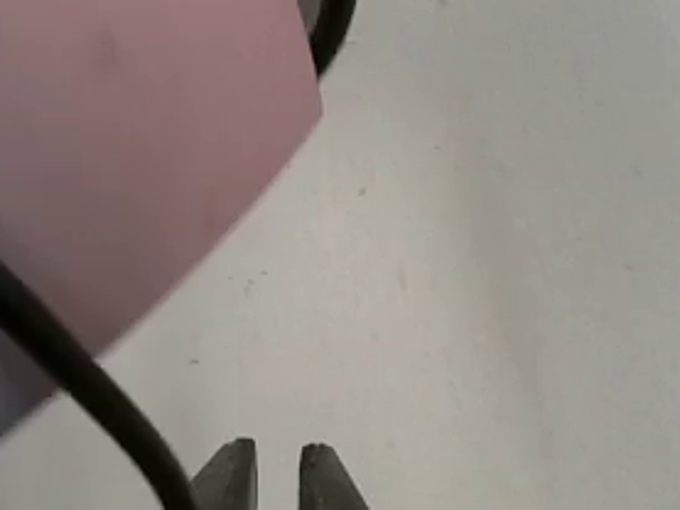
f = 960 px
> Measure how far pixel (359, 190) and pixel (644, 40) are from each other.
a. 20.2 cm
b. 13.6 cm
b. 13.6 cm
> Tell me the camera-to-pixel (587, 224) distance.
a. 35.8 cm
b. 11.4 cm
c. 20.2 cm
a. 35.8 cm
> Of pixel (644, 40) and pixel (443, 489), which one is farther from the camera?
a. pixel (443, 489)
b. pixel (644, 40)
b. pixel (644, 40)
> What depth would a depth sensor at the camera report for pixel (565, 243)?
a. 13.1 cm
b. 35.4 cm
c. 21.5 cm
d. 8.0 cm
b. 35.4 cm
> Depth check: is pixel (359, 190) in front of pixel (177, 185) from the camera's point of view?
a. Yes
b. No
b. No
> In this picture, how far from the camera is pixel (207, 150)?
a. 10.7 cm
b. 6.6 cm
b. 6.6 cm
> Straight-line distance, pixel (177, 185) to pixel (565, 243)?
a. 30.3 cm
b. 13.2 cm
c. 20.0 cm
a. 30.3 cm
